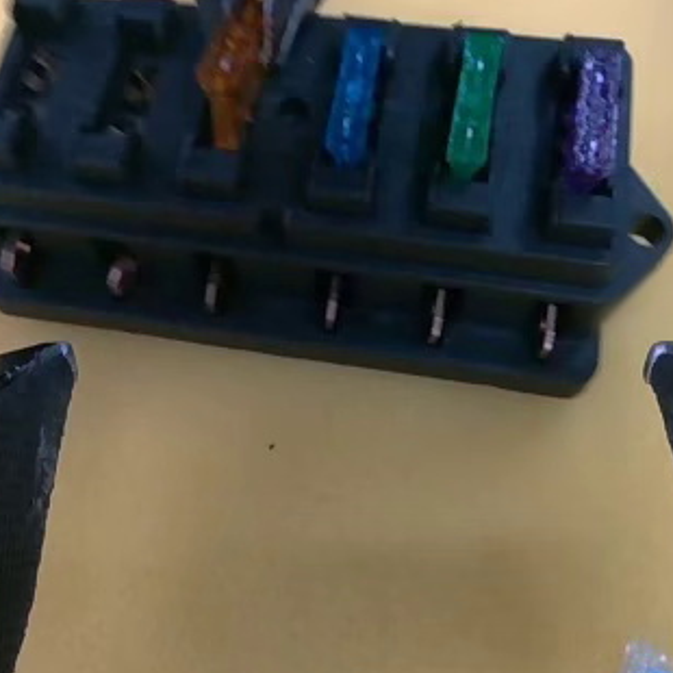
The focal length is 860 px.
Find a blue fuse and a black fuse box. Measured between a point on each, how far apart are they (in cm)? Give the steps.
Blue fuse: pixel (363, 46), depth ~ 12.1 cm
Black fuse box: pixel (122, 224), depth ~ 12.5 cm
Offset across the image ~ 4.3 cm
Depth offset = 12.5 - 12.1 = 0.4 cm
Straight-line distance = sqrt(offset across the image**2 + depth offset**2) = sqrt(4.3**2 + 0.4**2) = 4.3 cm
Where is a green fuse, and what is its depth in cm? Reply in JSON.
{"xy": [470, 131], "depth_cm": 11.5}
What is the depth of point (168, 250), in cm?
12.8
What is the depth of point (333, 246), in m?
0.12
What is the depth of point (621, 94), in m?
0.12
